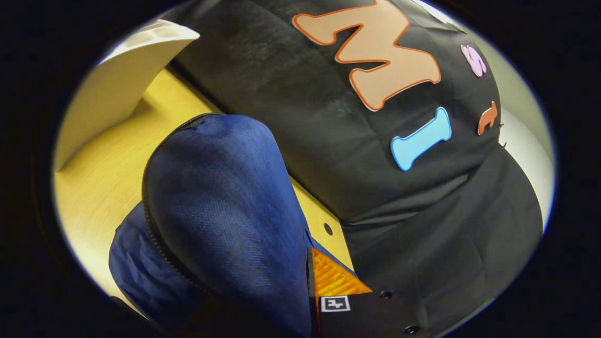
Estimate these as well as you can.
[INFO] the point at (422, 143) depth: 47.8 centimetres.
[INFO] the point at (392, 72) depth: 32.6 centimetres.
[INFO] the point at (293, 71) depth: 34.3 centimetres.
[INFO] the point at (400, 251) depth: 68.4 centimetres.
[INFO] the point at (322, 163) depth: 51.5 centimetres.
